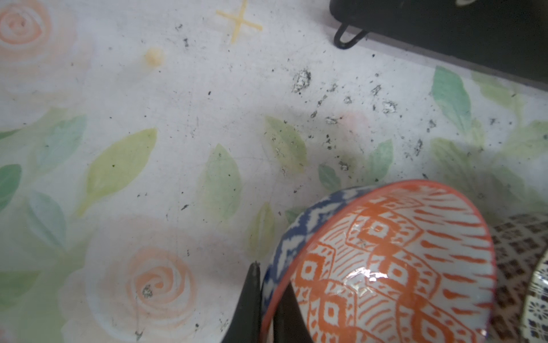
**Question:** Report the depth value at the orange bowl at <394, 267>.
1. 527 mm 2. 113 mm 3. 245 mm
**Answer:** 2

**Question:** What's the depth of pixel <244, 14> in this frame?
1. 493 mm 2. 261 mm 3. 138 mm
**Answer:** 3

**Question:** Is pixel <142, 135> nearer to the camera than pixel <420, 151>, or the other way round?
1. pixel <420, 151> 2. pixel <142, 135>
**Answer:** 2

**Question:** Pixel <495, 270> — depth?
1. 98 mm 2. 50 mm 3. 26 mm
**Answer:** 1

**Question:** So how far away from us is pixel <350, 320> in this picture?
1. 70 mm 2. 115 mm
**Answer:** 2

